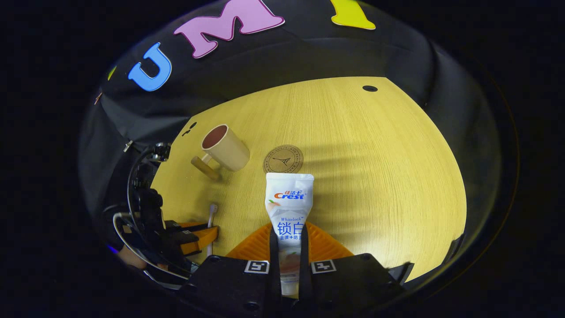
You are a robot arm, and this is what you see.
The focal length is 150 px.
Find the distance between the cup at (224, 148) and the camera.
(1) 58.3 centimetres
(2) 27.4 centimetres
2
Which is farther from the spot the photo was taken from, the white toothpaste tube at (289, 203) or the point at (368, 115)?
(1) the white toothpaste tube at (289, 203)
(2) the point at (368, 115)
2
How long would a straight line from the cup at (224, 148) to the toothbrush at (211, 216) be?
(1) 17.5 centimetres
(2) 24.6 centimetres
1
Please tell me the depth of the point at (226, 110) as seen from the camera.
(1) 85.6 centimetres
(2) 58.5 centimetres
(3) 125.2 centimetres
2
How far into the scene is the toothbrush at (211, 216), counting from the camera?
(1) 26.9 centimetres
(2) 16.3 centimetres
1
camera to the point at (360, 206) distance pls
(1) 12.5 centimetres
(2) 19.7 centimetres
2
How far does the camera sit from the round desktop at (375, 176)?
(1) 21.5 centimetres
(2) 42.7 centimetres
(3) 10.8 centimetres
1
